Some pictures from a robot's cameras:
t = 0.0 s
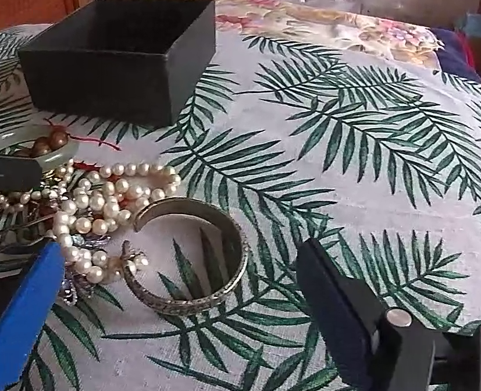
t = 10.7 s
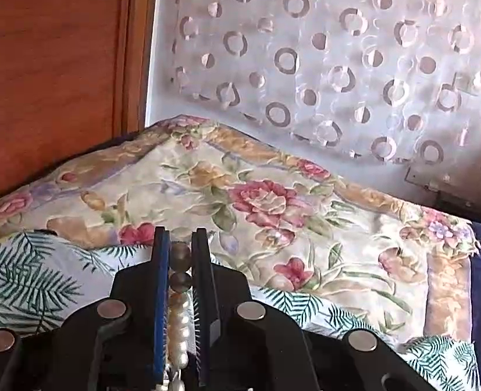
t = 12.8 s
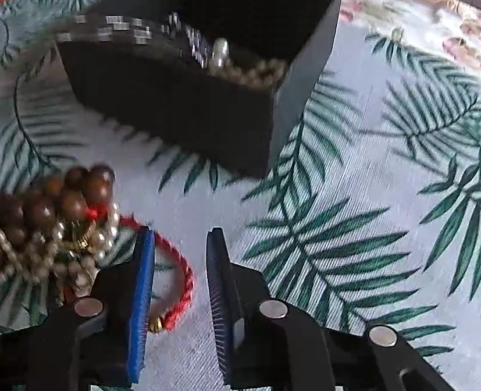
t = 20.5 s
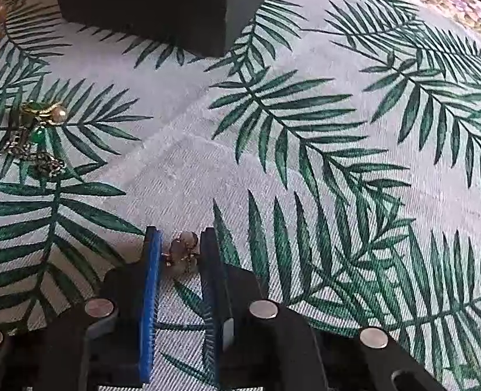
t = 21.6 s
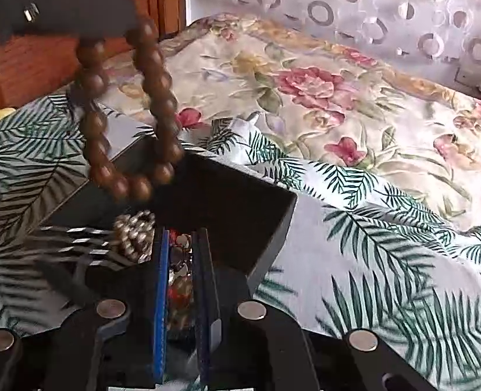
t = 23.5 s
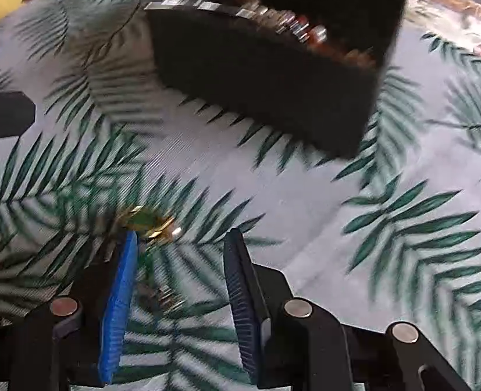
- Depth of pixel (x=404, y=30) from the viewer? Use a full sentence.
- The camera sees pixel (x=404, y=30) at a depth of 10 inches.
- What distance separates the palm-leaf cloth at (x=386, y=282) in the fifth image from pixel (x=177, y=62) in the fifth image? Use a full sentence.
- The vector from the palm-leaf cloth at (x=386, y=282) in the fifth image to pixel (x=177, y=62) in the fifth image has a length of 37 inches.
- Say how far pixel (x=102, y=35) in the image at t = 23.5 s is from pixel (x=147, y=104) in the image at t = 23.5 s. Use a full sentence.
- The Euclidean distance from pixel (x=102, y=35) in the image at t = 23.5 s to pixel (x=147, y=104) in the image at t = 23.5 s measures 4 inches.
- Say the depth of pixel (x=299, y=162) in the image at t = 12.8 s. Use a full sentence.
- The depth of pixel (x=299, y=162) in the image at t = 12.8 s is 7 inches.
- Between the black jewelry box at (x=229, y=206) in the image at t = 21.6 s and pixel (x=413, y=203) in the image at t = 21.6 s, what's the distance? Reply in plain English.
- Straight-line distance, the black jewelry box at (x=229, y=206) in the image at t = 21.6 s to pixel (x=413, y=203) in the image at t = 21.6 s: 22 inches.
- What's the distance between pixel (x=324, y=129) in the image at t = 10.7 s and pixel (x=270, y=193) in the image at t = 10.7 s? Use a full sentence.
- Between pixel (x=324, y=129) in the image at t = 10.7 s and pixel (x=270, y=193) in the image at t = 10.7 s, the distance is 38 inches.
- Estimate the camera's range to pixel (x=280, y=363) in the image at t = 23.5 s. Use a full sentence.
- Looking through the camera, pixel (x=280, y=363) in the image at t = 23.5 s is about 3 inches away.
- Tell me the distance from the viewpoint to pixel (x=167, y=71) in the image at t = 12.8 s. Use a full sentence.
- The z-distance from the camera to pixel (x=167, y=71) in the image at t = 12.8 s is 6 inches.
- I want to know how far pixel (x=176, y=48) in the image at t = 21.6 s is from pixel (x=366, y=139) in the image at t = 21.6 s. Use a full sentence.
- The estimated distance from pixel (x=366, y=139) in the image at t = 21.6 s to pixel (x=176, y=48) in the image at t = 21.6 s is 26 inches.
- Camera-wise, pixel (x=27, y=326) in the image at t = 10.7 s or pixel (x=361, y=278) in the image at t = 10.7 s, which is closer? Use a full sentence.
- Comparing how far pixel (x=27, y=326) in the image at t = 10.7 s and pixel (x=361, y=278) in the image at t = 10.7 s are from the camera, the nearer is pixel (x=27, y=326) in the image at t = 10.7 s.
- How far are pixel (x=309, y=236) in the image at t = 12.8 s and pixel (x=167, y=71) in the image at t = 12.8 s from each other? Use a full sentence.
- The direct distance between pixel (x=309, y=236) in the image at t = 12.8 s and pixel (x=167, y=71) in the image at t = 12.8 s works out to 4 inches.
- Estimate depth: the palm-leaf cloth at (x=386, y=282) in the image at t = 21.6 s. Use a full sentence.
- Measured from the camera, the palm-leaf cloth at (x=386, y=282) in the image at t = 21.6 s is 10 inches away.
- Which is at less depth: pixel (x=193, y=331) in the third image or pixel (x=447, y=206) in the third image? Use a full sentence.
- Looking at pixel (x=193, y=331) in the third image and pixel (x=447, y=206) in the third image, the camera sits closer to pixel (x=193, y=331) in the third image.
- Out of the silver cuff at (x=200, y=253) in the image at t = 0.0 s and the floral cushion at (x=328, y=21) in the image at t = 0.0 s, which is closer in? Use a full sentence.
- Of the silver cuff at (x=200, y=253) in the image at t = 0.0 s and the floral cushion at (x=328, y=21) in the image at t = 0.0 s, the camera is closer to the silver cuff.
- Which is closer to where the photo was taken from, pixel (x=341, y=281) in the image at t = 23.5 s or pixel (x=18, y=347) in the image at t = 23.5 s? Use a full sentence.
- Of pixel (x=341, y=281) in the image at t = 23.5 s and pixel (x=18, y=347) in the image at t = 23.5 s, the lower depth value goes to pixel (x=18, y=347) in the image at t = 23.5 s.
